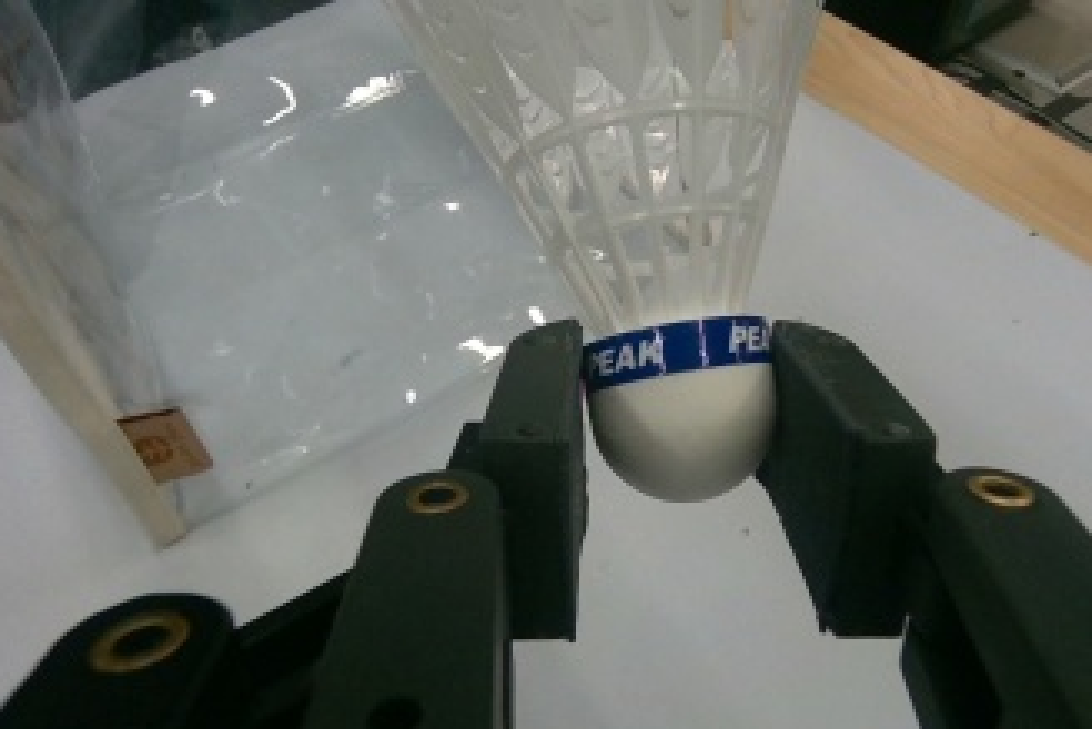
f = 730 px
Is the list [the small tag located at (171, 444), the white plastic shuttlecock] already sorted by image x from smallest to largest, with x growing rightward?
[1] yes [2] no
[1]

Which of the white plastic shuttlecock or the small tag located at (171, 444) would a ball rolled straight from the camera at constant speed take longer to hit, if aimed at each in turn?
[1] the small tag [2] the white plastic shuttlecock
[1]

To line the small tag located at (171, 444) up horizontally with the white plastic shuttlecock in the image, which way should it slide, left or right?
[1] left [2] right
[2]

